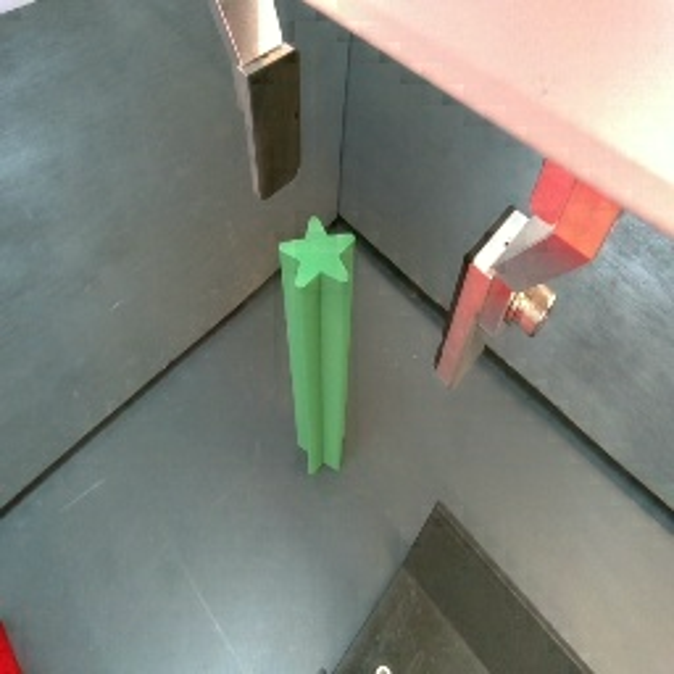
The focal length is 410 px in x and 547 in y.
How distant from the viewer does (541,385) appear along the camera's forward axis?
1.027 ft

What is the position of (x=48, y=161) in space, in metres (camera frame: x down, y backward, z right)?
(-0.093, -0.284, -0.195)

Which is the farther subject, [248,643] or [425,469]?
[425,469]

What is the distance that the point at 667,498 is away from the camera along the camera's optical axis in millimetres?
275

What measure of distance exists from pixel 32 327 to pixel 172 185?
0.412 ft

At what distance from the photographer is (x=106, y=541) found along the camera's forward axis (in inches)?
10.87

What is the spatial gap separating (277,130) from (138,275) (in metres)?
0.23

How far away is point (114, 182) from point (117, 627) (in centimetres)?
23.0

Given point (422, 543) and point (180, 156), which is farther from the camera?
point (180, 156)

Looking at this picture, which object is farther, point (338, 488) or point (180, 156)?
point (180, 156)

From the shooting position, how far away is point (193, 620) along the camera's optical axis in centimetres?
25.4

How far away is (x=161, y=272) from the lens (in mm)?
325

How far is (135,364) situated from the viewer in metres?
0.32

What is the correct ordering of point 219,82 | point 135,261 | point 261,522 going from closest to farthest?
point 261,522 < point 135,261 < point 219,82

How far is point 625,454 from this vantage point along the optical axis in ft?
0.94

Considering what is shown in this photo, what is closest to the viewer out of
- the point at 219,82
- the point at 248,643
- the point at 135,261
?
the point at 248,643

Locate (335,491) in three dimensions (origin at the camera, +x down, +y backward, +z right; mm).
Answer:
(80, -292, 5)

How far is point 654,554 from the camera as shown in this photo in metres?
0.27

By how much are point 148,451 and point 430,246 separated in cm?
26.1

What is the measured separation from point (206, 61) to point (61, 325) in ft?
0.63

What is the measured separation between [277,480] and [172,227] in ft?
0.56

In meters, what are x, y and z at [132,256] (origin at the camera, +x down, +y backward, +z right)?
(-0.048, -0.314, -0.150)

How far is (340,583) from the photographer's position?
0.867 ft
